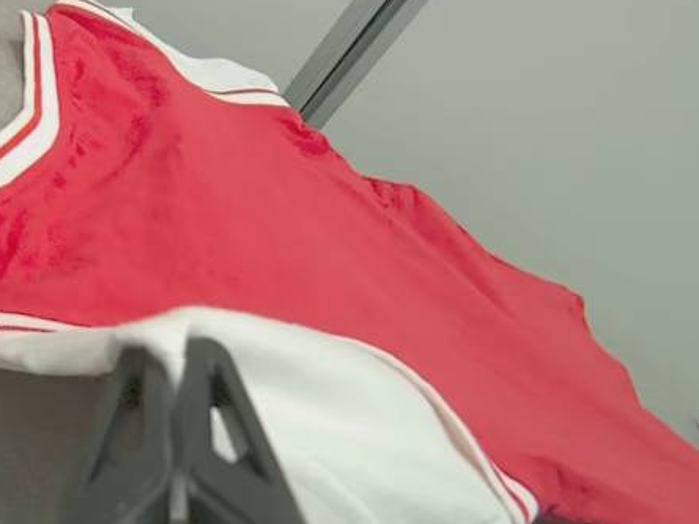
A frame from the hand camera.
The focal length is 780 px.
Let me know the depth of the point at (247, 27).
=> around 774 millimeters
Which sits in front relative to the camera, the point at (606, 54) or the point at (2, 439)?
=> the point at (2, 439)
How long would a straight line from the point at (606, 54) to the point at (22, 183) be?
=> around 766 millimeters
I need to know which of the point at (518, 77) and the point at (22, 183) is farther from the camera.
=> the point at (518, 77)
